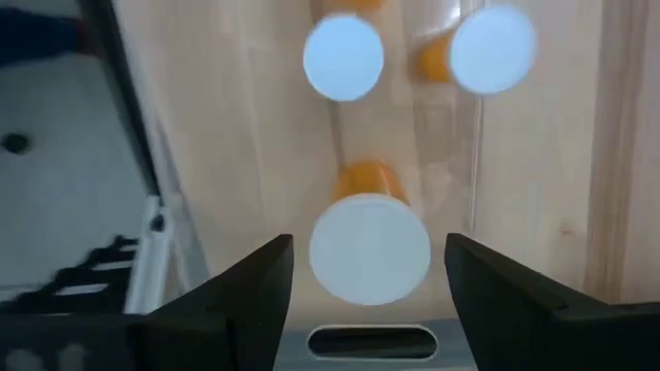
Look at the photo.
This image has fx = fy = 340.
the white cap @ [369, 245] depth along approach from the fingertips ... 0.015 m
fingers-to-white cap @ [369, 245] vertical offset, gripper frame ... 0.009 m down
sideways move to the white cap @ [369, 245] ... 0.002 m to the right
